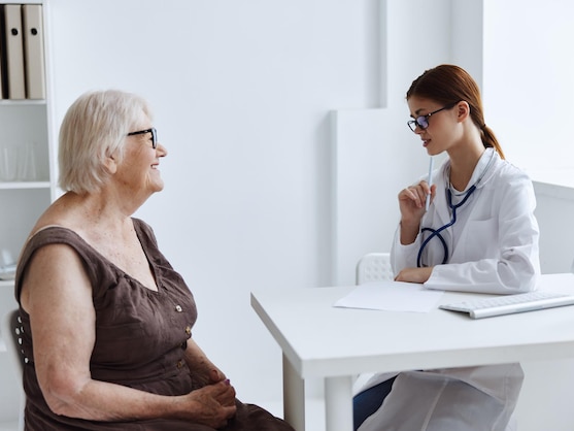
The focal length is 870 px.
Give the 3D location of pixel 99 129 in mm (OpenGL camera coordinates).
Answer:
(-423, 194, -1955)

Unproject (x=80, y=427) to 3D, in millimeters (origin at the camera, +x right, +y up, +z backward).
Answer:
(-425, -436, -1784)

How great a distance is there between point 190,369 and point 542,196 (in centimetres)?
172

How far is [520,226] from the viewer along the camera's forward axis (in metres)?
2.15

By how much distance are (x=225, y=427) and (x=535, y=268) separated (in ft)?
2.72

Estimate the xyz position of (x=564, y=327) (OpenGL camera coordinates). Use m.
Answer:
(0.58, -0.23, -1.80)

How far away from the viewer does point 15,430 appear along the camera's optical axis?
3.43 metres

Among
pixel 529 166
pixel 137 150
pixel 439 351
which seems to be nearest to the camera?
pixel 439 351

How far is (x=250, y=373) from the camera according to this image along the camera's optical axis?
3.79 m

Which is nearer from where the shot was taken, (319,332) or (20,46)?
(319,332)

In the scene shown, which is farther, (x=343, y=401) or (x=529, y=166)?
(x=529, y=166)

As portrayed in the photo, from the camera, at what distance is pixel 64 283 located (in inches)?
68.3

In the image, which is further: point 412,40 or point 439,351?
point 412,40

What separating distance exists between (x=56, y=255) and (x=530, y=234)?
113 centimetres

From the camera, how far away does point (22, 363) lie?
1874 millimetres

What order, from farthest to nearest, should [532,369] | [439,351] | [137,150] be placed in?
[532,369] → [137,150] → [439,351]

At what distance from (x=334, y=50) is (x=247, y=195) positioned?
727 millimetres

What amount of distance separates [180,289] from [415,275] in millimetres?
600

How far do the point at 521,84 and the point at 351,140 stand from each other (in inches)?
29.0

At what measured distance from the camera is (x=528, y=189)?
2.22 m

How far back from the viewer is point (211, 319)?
12.2ft

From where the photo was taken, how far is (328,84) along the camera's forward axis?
12.2 feet

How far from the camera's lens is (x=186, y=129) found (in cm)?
361
